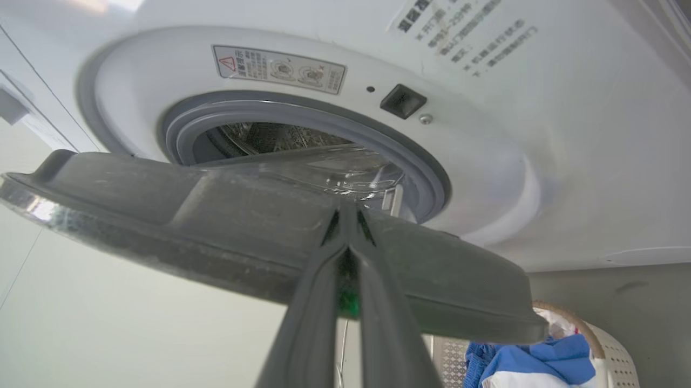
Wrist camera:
* **more distant of pixel (277, 71) / the grey gasket @ (303, 116):** the grey gasket @ (303, 116)
* **pixel (298, 113) observed depth:** 0.193 meters
* **distant one of pixel (611, 353), pixel (542, 33):** pixel (611, 353)
* **pixel (376, 31) depth:** 0.106 meters
* **farther one between pixel (445, 34) and pixel (349, 81):** pixel (349, 81)
